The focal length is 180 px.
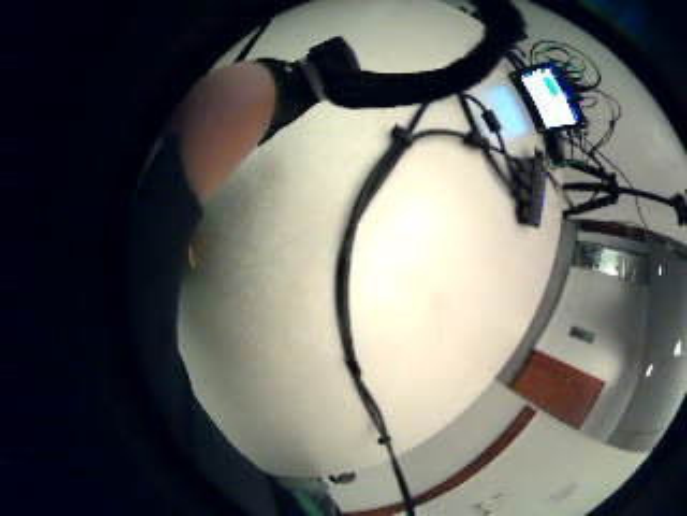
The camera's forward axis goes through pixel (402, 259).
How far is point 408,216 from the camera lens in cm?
12.0

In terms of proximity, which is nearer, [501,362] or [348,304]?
[348,304]

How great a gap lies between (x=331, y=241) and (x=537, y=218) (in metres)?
0.230

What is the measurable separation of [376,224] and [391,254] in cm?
2.3

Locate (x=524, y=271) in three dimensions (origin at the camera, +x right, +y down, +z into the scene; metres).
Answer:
(0.178, 0.017, 0.216)

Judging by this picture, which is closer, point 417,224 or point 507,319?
point 417,224

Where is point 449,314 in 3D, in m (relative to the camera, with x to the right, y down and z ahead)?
(0.043, 0.050, 0.152)

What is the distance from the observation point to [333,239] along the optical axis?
0.319 ft

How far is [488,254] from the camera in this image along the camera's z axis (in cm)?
16.5

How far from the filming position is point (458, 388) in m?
0.188

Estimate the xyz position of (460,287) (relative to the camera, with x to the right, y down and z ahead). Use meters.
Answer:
(0.052, 0.024, 0.153)

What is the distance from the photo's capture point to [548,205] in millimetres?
249

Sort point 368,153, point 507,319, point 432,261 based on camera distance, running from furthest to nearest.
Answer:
point 507,319, point 432,261, point 368,153

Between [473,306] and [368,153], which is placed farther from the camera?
[473,306]

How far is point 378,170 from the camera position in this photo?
10.1 cm

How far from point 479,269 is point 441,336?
0.242ft

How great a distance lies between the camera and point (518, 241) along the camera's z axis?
19.5cm

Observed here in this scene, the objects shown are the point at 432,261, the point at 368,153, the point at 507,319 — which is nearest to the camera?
the point at 368,153

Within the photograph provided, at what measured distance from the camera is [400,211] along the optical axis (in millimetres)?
117

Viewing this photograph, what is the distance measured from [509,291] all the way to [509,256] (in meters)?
0.047

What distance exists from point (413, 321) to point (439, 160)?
131 millimetres

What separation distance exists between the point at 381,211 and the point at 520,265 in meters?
0.203

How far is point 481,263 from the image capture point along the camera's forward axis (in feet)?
0.531
